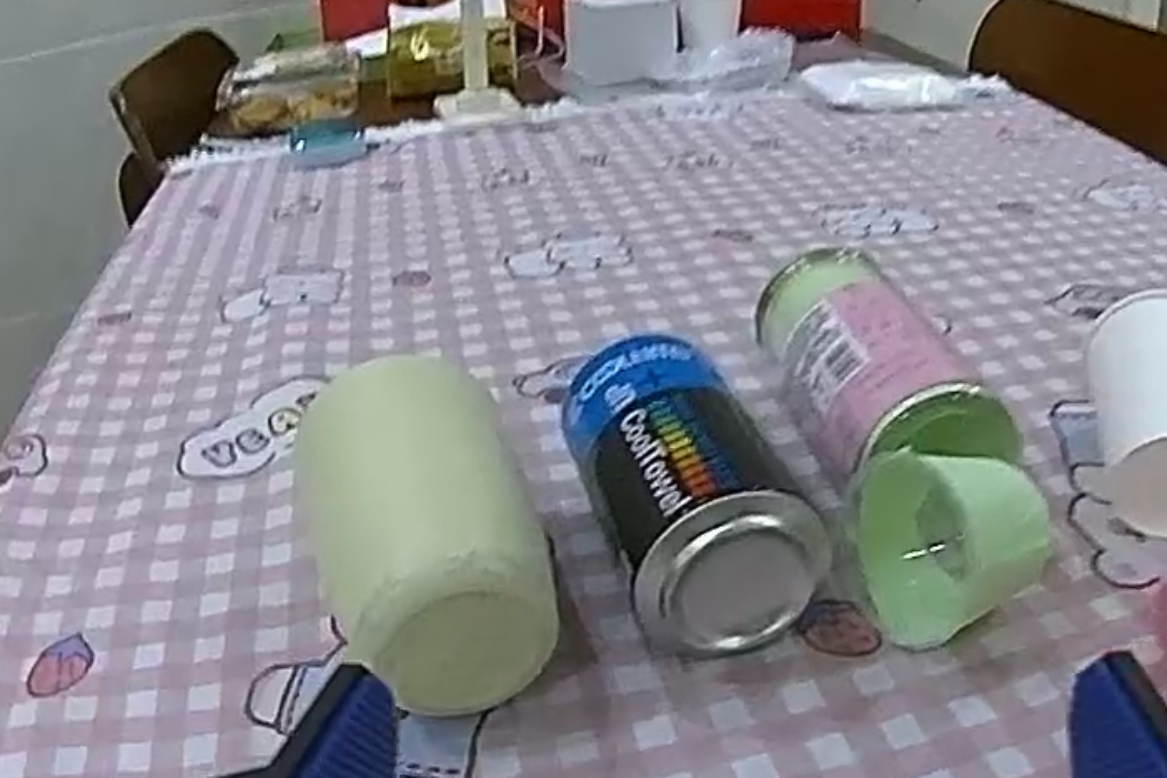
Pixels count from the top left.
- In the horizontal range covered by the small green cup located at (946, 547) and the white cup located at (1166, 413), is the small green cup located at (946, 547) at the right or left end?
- Left
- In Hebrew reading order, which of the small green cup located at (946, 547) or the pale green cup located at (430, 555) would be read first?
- The small green cup
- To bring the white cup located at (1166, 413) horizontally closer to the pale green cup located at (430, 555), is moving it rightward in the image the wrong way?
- Yes
